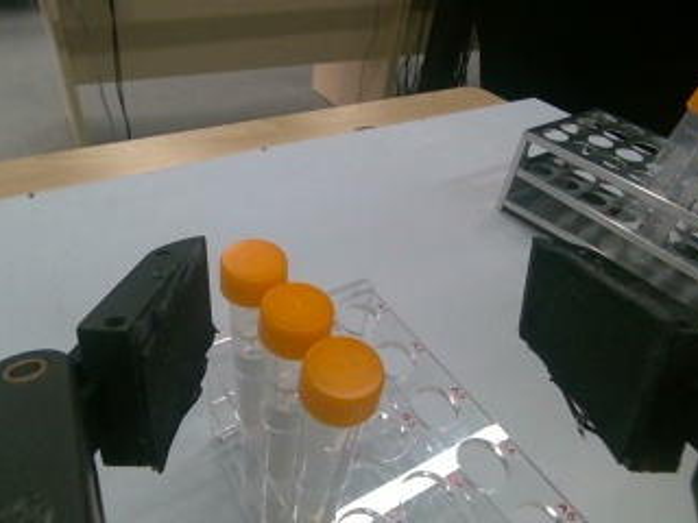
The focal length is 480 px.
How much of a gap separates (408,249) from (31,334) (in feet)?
0.820

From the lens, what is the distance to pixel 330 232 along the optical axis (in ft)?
1.181

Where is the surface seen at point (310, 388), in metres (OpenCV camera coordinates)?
(-0.009, 0.031, 0.113)

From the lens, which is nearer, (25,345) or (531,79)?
(25,345)

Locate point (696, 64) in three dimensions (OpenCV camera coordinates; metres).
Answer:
(0.695, -0.396, 0.990)

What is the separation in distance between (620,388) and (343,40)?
5.815 feet

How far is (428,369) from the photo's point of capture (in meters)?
0.186

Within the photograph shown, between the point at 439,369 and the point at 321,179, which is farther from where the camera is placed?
the point at 321,179

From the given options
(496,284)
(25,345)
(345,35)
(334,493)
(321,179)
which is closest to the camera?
(334,493)

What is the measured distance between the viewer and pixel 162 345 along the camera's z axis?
7.4 centimetres

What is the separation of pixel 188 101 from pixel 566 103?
1577mm

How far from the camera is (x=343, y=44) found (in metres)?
1.672

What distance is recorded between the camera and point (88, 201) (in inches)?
13.78

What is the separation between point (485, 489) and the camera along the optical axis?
0.503ft

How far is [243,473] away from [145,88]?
7.727 feet

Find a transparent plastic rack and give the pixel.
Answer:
(422, 434)

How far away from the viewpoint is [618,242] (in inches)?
13.91

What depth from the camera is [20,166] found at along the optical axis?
40.6cm
